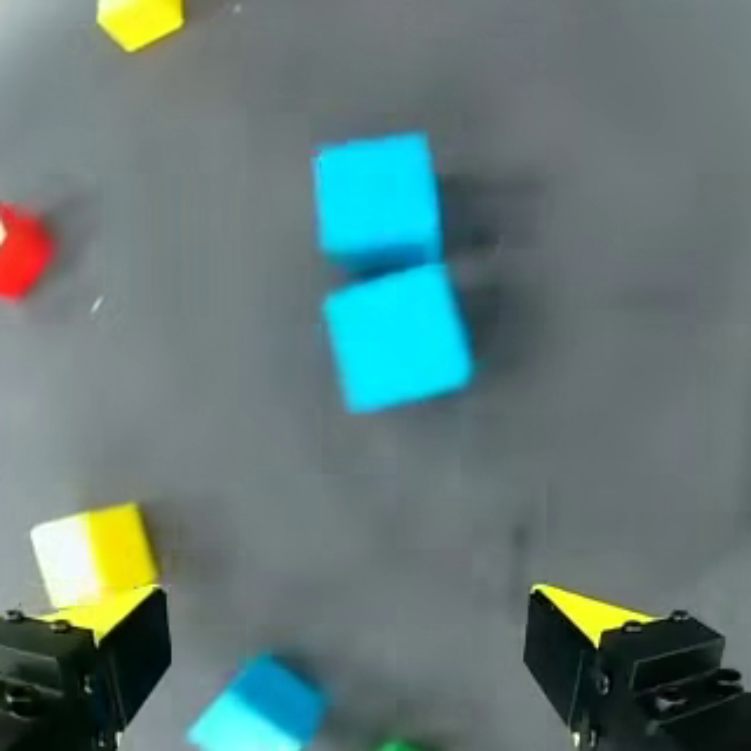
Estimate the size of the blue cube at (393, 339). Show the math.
Physical size ≈ 3.3 cm
Opposite edges: (333, 355), (463, 322)
Size in the image = sqrt((463 - 333)^2 + (355 - 322)^2) = 134 px
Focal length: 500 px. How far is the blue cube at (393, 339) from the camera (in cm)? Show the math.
Distance = focal length * physical size / size in the image = 500 * 3.3 / 134 = 12.3 cm
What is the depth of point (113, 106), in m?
0.17
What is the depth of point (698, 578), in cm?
13.1
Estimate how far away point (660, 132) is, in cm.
13.1
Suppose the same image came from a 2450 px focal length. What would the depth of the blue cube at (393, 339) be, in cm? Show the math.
Distance = focal length * physical size / size in the image = 2450 * 3.3 / 134 = 60.3 cm
